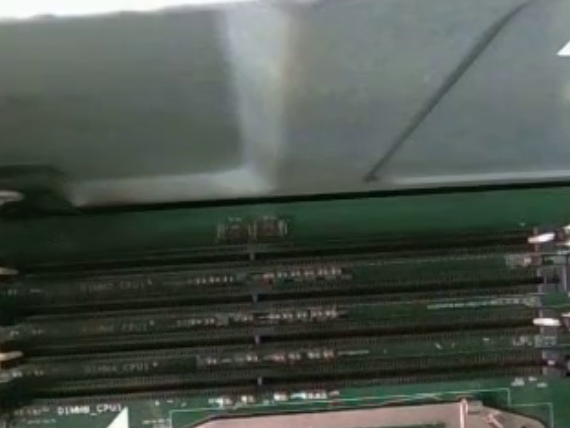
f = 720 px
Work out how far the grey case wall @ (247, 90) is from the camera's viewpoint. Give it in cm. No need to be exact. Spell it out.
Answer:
Ten centimetres
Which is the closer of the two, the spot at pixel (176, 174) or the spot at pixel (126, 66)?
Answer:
The spot at pixel (126, 66)
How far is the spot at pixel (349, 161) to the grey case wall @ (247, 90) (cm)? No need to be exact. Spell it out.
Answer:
Four centimetres
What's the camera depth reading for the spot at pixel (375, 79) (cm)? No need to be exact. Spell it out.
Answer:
Nine centimetres
